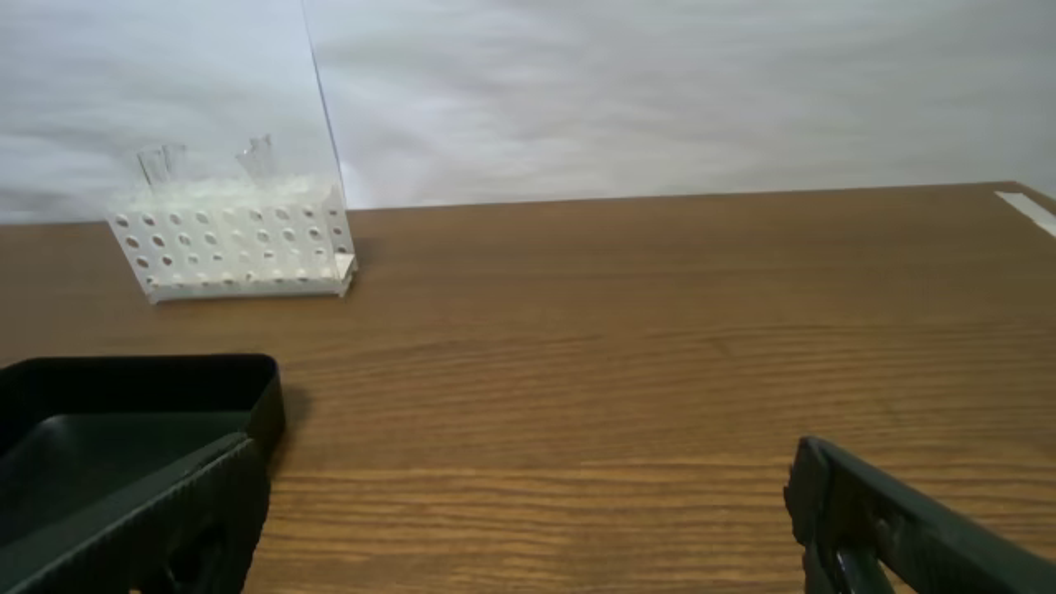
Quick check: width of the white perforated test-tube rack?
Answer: About 99 millimetres
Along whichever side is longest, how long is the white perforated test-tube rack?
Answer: About 187 millimetres
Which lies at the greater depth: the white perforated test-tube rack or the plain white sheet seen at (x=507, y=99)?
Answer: The plain white sheet
